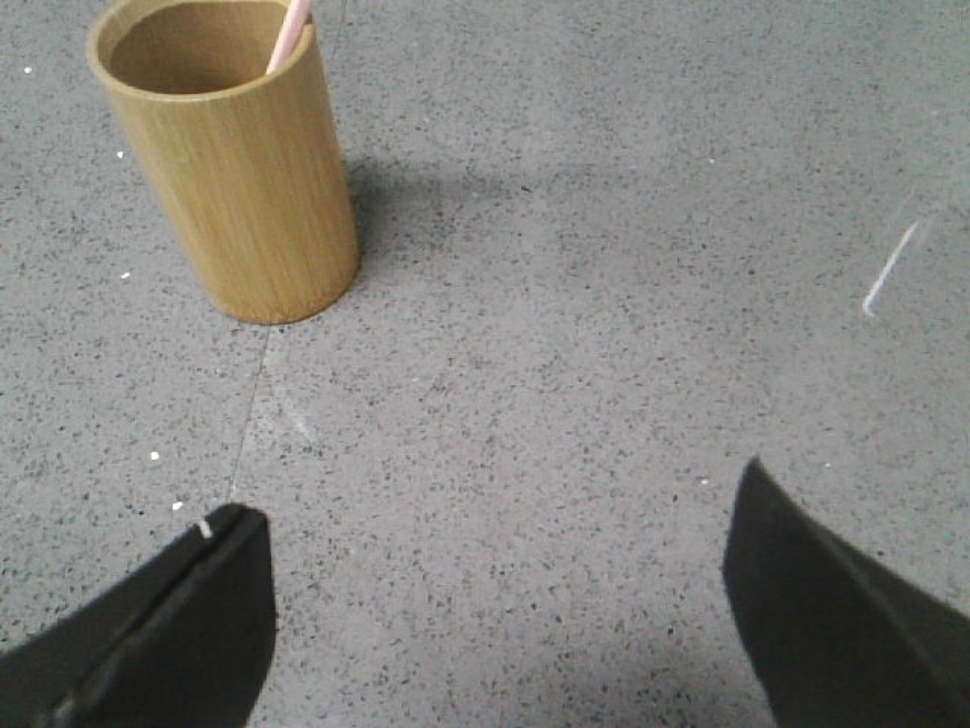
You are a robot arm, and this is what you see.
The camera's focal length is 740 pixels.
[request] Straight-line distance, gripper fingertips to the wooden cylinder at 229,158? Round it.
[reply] Around 21 centimeters, I'd say.
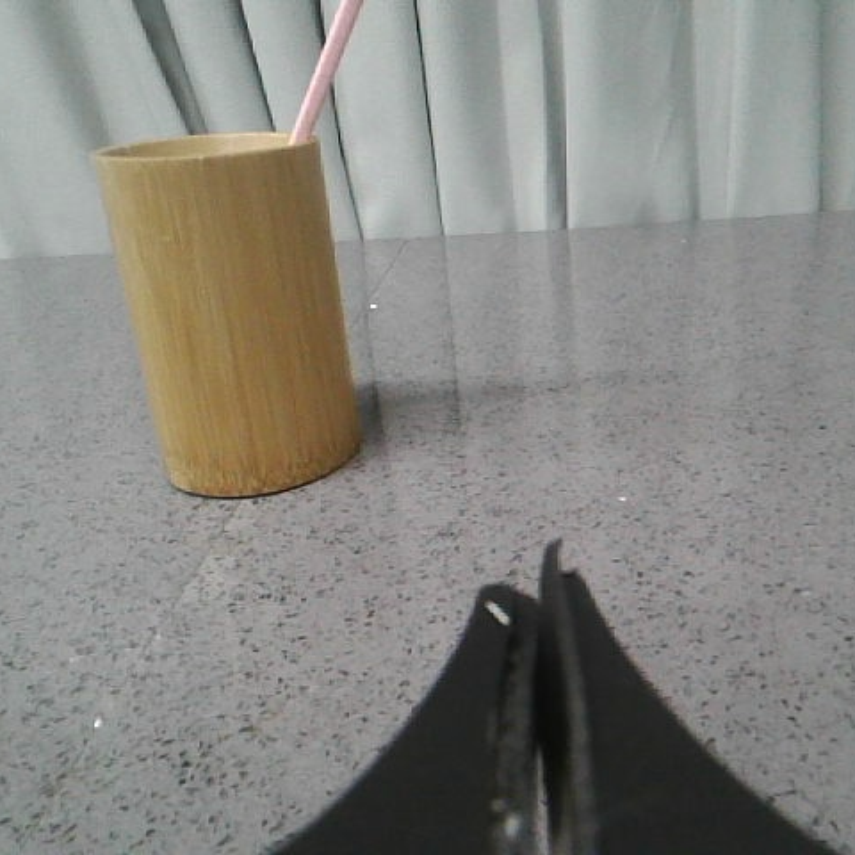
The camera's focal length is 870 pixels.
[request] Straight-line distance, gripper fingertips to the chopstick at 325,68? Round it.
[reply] Around 27 centimeters, I'd say.
